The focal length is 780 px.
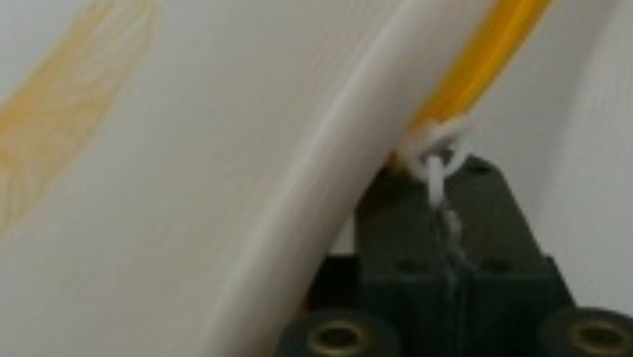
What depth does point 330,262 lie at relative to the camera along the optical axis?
0.329 ft

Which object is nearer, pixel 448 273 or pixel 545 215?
pixel 448 273

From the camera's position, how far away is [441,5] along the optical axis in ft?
0.365

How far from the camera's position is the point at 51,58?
159 millimetres

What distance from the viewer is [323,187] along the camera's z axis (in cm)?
10.3

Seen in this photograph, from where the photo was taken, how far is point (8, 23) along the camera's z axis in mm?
167

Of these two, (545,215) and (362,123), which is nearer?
(362,123)

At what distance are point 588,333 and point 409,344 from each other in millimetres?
18

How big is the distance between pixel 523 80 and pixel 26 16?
0.345 feet

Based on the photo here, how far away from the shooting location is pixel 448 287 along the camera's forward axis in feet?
0.261

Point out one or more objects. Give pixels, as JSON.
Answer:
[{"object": "cloth", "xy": [44, 91]}]

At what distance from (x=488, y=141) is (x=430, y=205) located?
0.161 feet

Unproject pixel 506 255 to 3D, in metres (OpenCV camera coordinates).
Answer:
(0.020, 0.008, 0.082)

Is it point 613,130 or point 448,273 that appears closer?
point 448,273

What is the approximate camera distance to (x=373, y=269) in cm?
8.4

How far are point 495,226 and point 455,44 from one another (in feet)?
0.123

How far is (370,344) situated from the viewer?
7.3 centimetres

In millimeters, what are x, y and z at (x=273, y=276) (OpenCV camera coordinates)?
(-5, 12, 98)
